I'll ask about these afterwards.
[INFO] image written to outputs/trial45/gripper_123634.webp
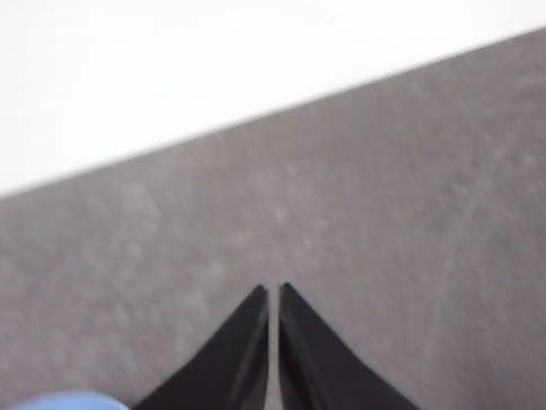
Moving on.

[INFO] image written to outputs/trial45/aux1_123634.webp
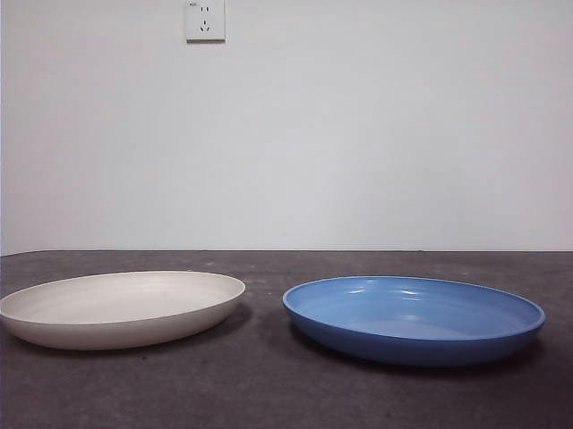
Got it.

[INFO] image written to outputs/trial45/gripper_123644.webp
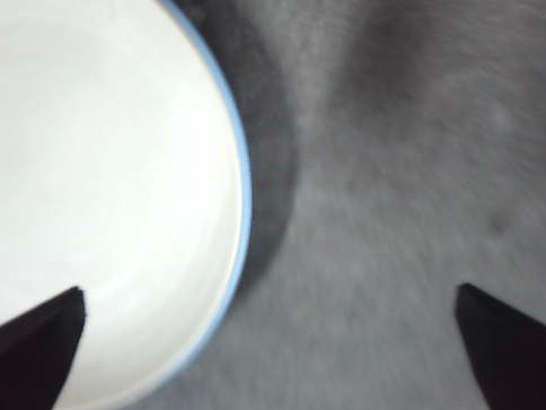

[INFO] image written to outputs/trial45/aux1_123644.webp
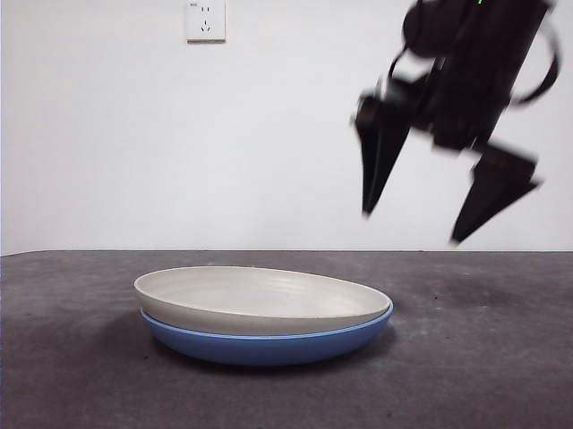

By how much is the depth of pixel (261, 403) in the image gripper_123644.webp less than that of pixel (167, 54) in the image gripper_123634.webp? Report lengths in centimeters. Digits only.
45.3
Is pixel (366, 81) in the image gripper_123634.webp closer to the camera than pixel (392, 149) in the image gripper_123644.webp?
No.
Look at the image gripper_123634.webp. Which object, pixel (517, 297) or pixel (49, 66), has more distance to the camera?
pixel (49, 66)
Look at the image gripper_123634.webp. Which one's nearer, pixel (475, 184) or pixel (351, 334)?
pixel (351, 334)
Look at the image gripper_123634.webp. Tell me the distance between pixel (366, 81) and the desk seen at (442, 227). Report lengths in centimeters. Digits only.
36.0
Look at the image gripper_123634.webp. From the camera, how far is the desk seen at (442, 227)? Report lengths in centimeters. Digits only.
40.9
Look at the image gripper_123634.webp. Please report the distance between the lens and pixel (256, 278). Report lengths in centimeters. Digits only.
42.8
